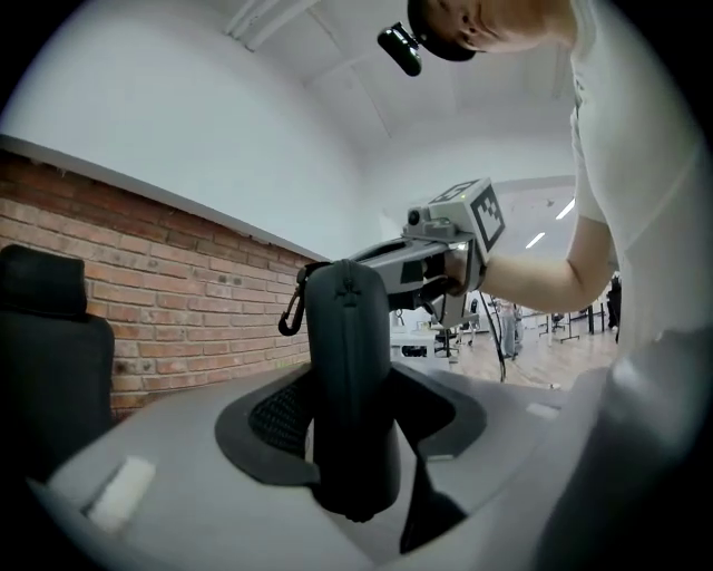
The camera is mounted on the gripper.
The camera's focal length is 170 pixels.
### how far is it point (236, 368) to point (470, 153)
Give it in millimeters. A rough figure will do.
2715 millimetres

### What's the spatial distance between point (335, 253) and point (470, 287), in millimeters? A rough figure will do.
1096 millimetres

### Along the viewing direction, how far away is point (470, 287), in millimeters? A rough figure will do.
145 millimetres

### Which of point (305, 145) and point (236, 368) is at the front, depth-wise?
Point (236, 368)

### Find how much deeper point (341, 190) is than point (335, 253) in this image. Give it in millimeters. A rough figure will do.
211 millimetres

